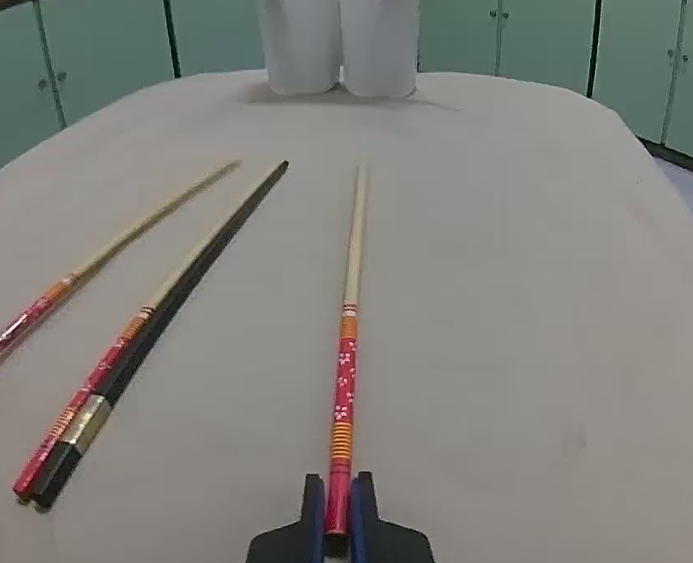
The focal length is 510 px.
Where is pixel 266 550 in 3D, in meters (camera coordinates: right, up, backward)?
(-0.015, -0.050, -0.085)

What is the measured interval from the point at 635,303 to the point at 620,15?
2116 millimetres

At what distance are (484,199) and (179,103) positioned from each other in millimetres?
364

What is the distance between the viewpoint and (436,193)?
0.881 ft

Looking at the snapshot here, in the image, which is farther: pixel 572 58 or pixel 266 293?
pixel 572 58

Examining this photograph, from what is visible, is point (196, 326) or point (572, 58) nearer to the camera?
point (196, 326)

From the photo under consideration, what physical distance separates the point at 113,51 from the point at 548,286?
62.58 inches

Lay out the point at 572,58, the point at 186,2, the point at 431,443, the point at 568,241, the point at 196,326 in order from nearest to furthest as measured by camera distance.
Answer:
the point at 431,443 → the point at 196,326 → the point at 568,241 → the point at 186,2 → the point at 572,58

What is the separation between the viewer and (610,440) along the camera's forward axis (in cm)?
13.2

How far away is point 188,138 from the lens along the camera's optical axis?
375mm

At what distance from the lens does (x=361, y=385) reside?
0.15 metres

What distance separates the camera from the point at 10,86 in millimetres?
1148

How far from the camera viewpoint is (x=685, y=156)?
1.74 meters

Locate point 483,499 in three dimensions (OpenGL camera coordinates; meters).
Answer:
(0.036, -0.056, -0.119)

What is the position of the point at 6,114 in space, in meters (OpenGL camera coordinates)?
(-0.964, 0.524, -1.173)

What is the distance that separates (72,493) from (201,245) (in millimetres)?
131

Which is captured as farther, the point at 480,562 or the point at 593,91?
the point at 593,91

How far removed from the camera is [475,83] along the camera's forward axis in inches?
19.81

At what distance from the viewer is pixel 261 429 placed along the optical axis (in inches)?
5.57

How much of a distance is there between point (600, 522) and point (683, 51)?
7.138 ft

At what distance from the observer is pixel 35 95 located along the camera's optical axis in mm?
1223

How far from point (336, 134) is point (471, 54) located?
2.24 metres

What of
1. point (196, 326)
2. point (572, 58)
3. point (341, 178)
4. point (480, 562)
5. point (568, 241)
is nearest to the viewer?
point (480, 562)
